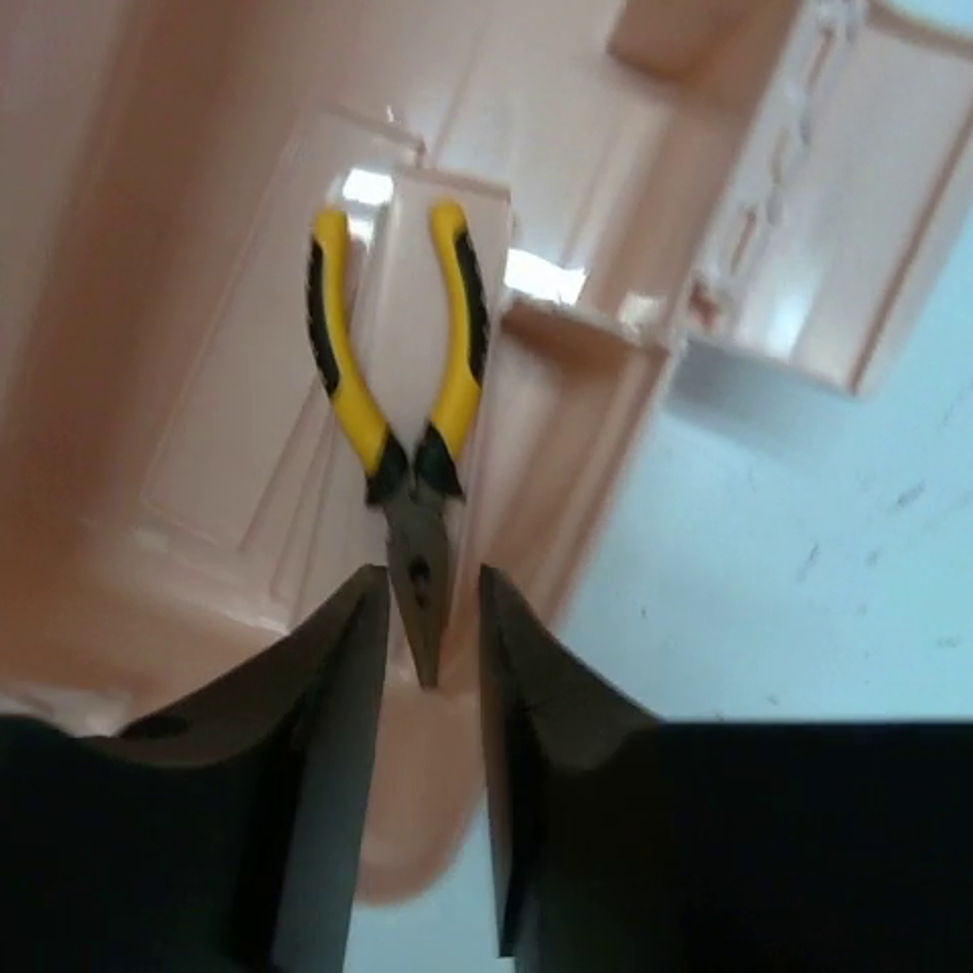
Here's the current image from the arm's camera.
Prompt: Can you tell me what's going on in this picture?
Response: A pair of long-nose pliers with yellow and black handles lies in a shiny peach-pink plastic container with molded compartments. The container rests on a pale blue-white surface with some dark marks. Two dark gripper jaws reach in from the bottom, on either side of the pliers' tip.

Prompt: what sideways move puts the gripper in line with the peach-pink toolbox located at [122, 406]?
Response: left 12.2 centimeters

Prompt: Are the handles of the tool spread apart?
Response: Yes, they're open.

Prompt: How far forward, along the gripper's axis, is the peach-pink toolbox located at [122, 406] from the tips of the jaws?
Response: 13.0 centimeters

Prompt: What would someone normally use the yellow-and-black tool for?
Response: Gripping, bending or cutting wire and small parts.

